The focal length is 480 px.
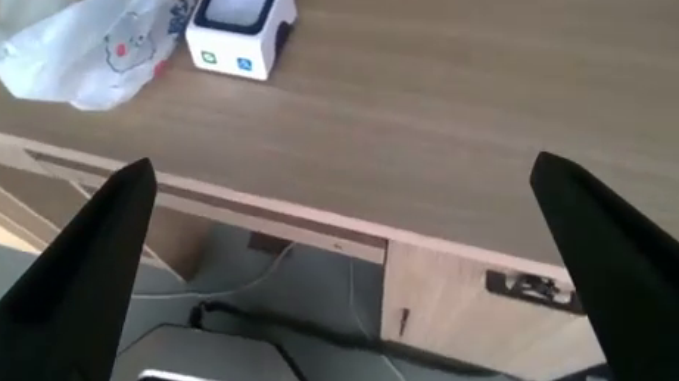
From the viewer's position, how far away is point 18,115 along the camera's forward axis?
508 millimetres

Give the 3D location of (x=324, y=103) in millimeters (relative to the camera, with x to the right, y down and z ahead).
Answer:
(-16, -91, 505)

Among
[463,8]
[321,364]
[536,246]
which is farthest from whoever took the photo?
[321,364]

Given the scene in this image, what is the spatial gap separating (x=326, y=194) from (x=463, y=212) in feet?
0.404

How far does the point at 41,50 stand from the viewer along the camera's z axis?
0.444 meters

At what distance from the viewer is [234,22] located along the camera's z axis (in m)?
0.504

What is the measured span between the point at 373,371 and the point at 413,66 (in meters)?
0.694

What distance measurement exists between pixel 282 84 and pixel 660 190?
372 millimetres

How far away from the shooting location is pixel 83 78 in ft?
1.583

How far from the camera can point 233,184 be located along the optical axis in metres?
0.456

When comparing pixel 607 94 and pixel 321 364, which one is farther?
pixel 321 364

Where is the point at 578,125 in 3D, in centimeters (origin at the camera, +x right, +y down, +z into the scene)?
(22.9, -6.3, 48.1)

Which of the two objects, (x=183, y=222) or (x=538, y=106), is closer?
(x=538, y=106)

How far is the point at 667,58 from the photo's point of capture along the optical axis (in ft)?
1.708

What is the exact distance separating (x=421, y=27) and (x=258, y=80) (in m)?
0.196

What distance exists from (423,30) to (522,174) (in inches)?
8.20

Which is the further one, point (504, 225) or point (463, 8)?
point (463, 8)

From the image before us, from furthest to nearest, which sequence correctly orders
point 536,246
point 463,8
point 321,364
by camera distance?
point 321,364 > point 463,8 > point 536,246

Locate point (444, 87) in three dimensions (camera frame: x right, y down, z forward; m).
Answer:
(0.108, -0.108, 0.512)

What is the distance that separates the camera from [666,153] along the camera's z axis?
1.517 feet

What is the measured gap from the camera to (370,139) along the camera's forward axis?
48.0cm

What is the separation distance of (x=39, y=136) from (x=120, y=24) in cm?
15.0

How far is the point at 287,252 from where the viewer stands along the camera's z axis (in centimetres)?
114.8
